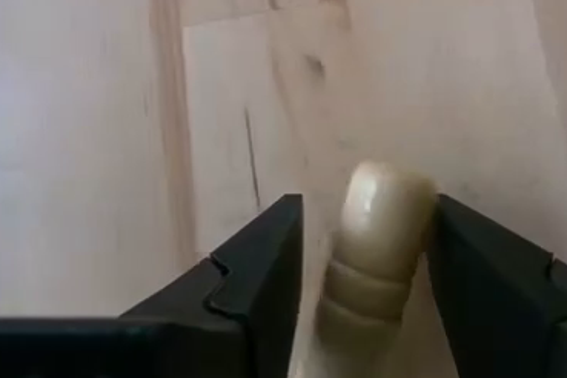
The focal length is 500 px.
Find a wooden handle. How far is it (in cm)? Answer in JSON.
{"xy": [380, 237], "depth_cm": 8.8}
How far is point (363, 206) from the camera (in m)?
0.089
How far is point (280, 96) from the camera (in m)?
0.118
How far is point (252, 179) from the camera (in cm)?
11.6
